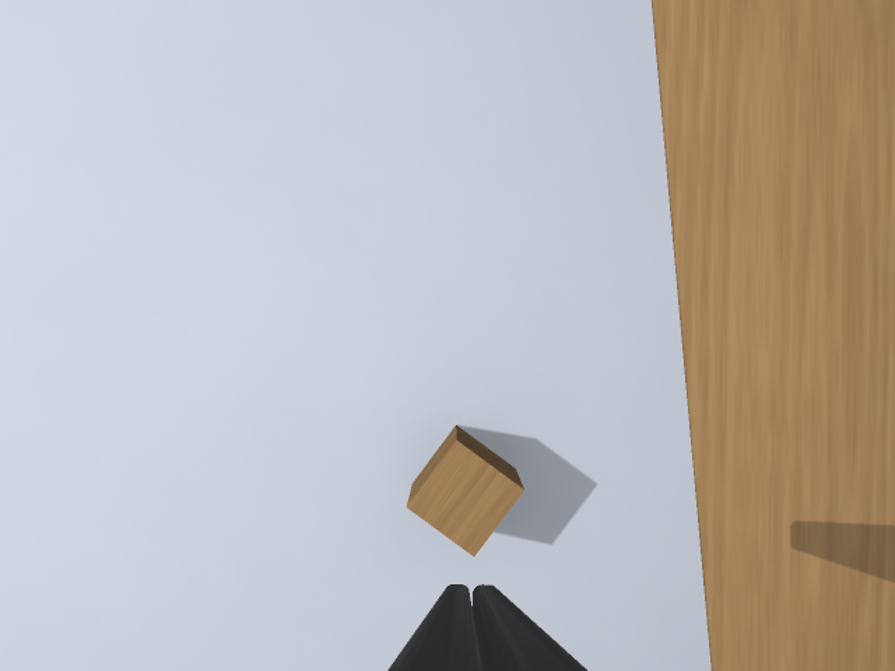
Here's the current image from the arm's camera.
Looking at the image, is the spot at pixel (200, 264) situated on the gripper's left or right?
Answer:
Left
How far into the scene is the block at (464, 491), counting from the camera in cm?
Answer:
About 21 centimetres
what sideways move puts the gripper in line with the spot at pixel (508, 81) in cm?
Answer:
Right: 2 centimetres
